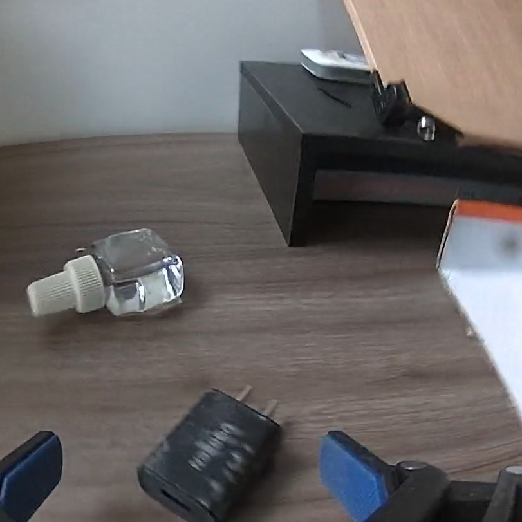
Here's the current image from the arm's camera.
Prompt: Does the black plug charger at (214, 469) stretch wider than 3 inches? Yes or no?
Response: No.

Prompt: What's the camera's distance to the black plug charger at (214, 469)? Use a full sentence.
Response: The black plug charger at (214, 469) lies at roughly 15.7 centimeters from the camera.

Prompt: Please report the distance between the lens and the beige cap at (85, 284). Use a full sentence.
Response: Along the camera's viewing axis, the beige cap at (85, 284) is 22.5 centimeters out.

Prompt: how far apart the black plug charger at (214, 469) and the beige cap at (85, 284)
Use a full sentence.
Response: The vector from the black plug charger at (214, 469) to the beige cap at (85, 284) has a length of 11.3 centimeters.

